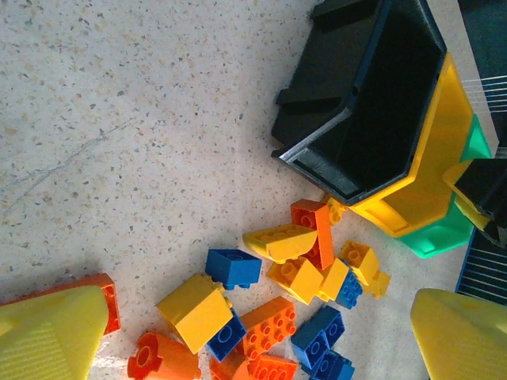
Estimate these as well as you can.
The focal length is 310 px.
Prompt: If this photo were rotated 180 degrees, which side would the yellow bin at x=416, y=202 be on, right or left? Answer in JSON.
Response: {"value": "left"}

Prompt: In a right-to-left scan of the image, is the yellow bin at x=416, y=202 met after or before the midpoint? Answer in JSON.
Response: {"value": "before"}

